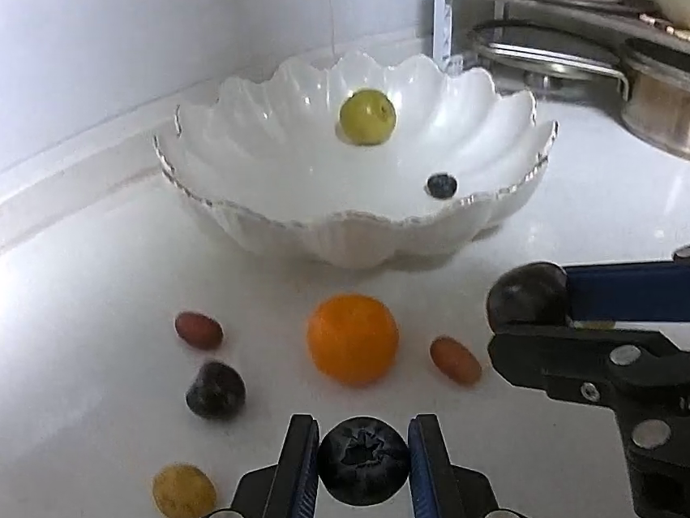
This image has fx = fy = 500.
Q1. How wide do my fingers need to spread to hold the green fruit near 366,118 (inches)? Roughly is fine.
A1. 2 inches.

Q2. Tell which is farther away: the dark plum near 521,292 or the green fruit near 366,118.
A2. The green fruit.

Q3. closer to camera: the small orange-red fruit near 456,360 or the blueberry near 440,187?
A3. The small orange-red fruit.

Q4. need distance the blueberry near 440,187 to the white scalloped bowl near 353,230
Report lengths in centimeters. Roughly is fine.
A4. 13 centimeters.

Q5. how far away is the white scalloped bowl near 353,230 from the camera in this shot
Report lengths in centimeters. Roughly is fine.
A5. 24 centimeters.

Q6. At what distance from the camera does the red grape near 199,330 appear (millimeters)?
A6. 263 millimeters.

